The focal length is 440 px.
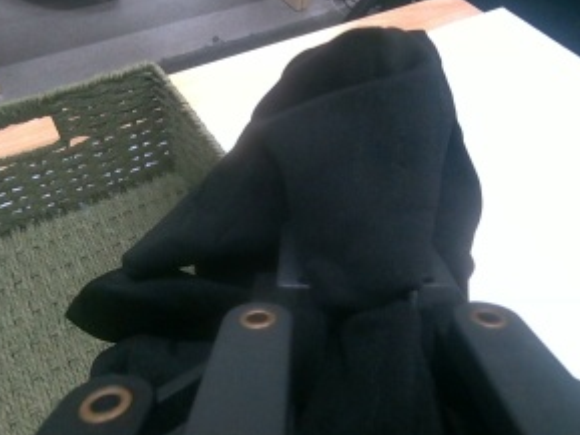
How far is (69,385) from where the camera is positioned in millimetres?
302

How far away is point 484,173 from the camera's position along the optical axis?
1.555ft

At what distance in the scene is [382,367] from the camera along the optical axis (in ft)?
0.242

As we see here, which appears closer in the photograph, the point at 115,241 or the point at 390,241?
the point at 390,241

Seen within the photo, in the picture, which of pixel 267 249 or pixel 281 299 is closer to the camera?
pixel 281 299

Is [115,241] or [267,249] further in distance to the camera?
[115,241]

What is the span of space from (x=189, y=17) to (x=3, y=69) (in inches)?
26.75

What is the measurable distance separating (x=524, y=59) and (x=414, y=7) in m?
0.204

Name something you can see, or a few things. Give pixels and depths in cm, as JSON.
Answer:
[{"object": "cloth", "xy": [358, 165], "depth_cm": 9.3}]

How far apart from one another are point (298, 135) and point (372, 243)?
2.9cm

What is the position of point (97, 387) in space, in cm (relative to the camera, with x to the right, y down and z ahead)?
(-2.7, 2.4, 6.2)

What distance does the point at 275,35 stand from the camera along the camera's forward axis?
1.698 m

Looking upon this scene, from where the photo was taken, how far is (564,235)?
16.94 inches

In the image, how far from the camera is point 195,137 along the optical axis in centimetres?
32.3

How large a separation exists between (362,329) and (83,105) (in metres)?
0.327

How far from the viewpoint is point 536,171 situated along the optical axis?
48.4cm

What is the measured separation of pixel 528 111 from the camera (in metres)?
0.549

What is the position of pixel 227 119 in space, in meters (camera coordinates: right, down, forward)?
(-0.070, -0.110, 0.495)
